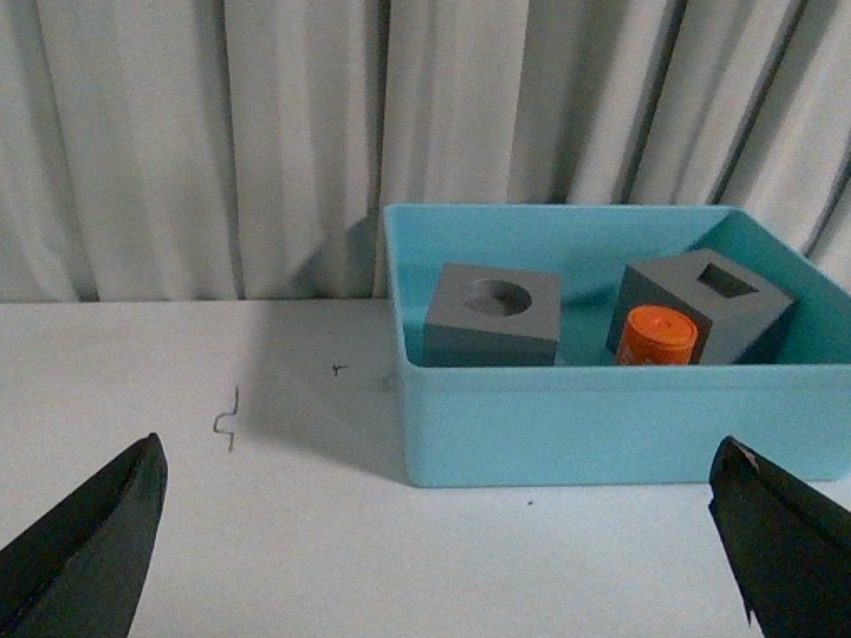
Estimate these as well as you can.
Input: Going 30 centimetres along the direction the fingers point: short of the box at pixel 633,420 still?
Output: no
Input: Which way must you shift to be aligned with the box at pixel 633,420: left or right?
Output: Right, judging by the image.
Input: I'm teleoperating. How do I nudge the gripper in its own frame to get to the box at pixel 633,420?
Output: It's 15.5 centimetres to the right, 19.4 centimetres down and 23.6 centimetres forward in the gripper's frame.
